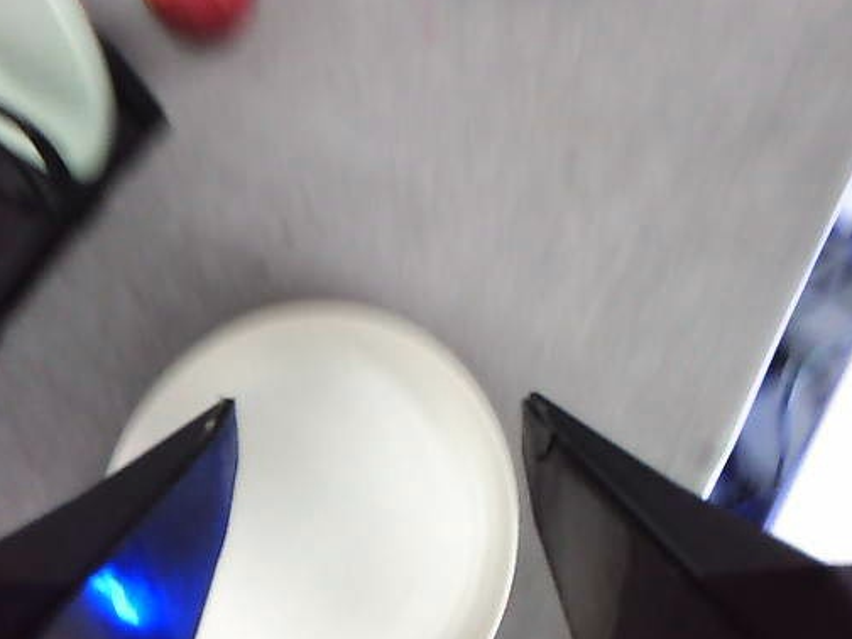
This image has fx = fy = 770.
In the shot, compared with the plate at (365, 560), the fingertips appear higher.
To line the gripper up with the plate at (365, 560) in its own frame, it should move 0.7 centimeters left and 18.7 centimeters down.
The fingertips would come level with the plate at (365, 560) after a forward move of 17.9 centimeters.
